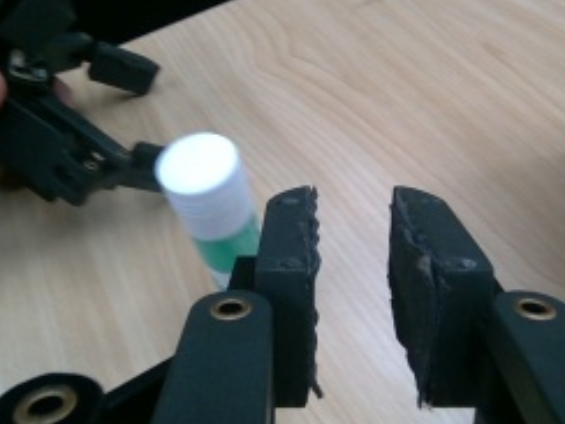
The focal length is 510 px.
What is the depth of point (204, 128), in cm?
30.7
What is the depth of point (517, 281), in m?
0.22
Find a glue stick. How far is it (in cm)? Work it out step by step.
Location: (204, 193)
Endpoints: (183, 223), (249, 184)
Span in the image = sqrt((249 - 183)^2 + (223 - 184)^2) = 77 px
Real span: about 2.4 cm
Depth = focal length * real span / span in the image = 510 * 2.4 / 77 = 15.9 cm
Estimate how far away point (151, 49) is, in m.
0.37
